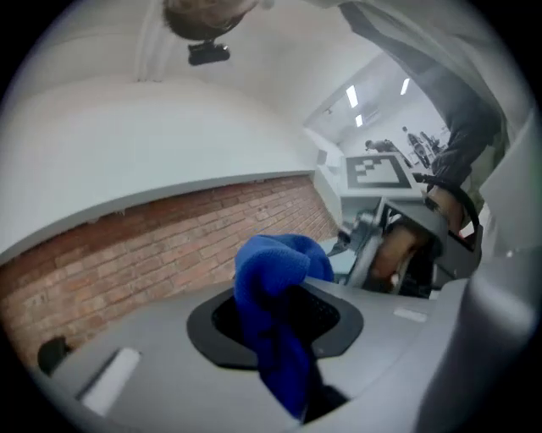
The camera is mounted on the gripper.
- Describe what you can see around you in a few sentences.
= The view is a round, tilted fisheye image of an indoor space with white walls, a strip of red brick and lit ceiling lights. A person is leaning in, with a hand on a handheld device on the right that has a black and white square marker on it. Other people can be made out in the background.
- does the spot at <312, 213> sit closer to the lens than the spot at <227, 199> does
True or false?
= False.
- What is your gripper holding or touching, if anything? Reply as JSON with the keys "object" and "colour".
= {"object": "soft, crumpled fabric item", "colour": "blue"}
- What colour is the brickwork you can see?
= Reddish brown.
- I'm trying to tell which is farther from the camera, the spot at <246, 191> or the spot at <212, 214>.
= spot at <246, 191>
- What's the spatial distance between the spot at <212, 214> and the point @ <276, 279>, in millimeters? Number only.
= 702
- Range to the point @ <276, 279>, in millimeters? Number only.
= 79
